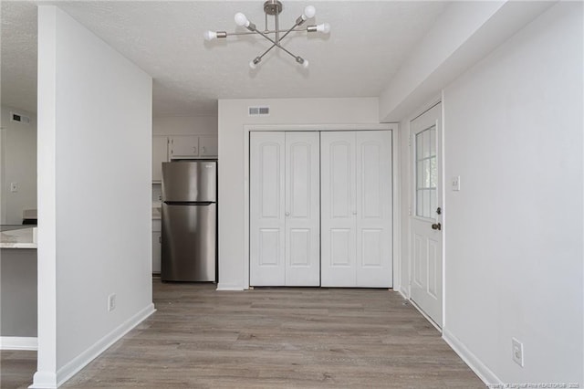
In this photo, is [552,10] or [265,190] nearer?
[552,10]

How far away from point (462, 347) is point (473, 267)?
2.08 ft

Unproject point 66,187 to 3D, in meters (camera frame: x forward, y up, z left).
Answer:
(2.17, 0.04, 1.48)

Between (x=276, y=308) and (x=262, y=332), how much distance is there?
643 mm

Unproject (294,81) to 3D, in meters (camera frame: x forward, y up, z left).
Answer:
(3.52, 1.20, -0.02)

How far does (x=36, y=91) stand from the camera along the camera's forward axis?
3779 millimetres

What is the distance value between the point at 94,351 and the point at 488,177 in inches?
118

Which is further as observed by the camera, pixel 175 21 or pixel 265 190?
pixel 265 190

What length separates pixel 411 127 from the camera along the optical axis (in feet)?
12.1

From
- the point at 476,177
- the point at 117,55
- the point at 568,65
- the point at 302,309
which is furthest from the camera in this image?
the point at 302,309

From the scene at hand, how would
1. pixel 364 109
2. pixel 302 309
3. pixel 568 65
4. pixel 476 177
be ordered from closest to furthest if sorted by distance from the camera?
pixel 568 65
pixel 476 177
pixel 302 309
pixel 364 109

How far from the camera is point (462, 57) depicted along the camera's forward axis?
212 centimetres

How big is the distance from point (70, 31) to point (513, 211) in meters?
3.00

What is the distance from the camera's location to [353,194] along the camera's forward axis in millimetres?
4219

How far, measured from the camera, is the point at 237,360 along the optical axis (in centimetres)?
240

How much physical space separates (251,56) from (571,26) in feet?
7.16

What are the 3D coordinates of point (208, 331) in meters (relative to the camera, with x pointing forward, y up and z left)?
(2.90, -1.21, 0.73)

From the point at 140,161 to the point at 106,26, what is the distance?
46.9 inches

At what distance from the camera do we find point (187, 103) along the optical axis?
4.38m

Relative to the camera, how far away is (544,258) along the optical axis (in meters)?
1.61

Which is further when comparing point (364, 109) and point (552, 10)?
point (364, 109)

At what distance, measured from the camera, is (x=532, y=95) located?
1.68 m

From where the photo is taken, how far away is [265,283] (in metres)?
4.26
